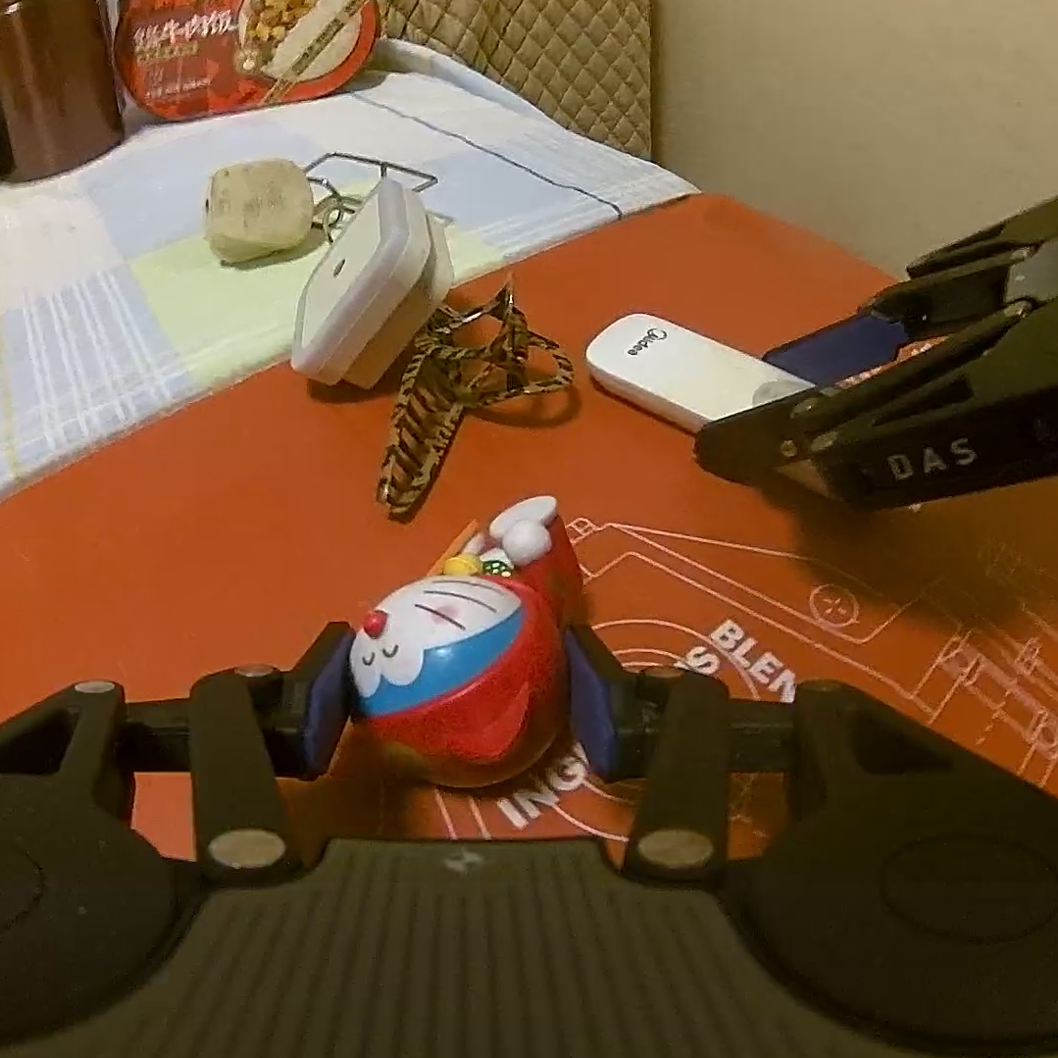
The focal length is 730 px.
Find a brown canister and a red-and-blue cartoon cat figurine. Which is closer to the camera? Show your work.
Brown canister: pixel (31, 22), depth ≈ 37.7 cm
Red-and-blue cartoon cat figurine: pixel (457, 663), depth ≈ 12.6 cm
Compare the depths: 12.6 < 37.7
Closer: red-and-blue cartoon cat figurine
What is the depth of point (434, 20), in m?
0.615
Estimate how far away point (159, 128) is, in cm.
49.6
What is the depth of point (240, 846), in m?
0.061
